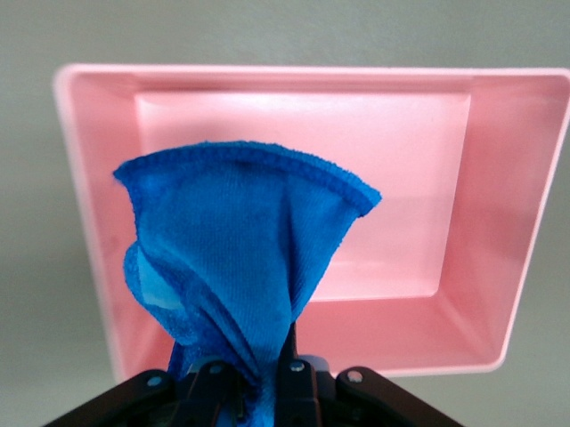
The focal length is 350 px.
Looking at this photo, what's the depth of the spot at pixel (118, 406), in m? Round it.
0.10 m
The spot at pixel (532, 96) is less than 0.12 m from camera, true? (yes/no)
no
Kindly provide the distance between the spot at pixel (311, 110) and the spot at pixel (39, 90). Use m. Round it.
0.23 m
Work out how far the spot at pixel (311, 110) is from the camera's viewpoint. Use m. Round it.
0.30 m
